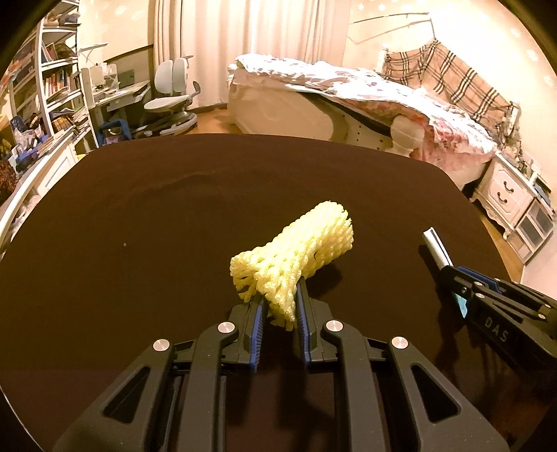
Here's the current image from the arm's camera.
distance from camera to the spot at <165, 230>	17.8 cm.
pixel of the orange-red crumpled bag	Not in this picture.
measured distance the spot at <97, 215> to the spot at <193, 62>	248.7 cm.
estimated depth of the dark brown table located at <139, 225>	17.9 cm.
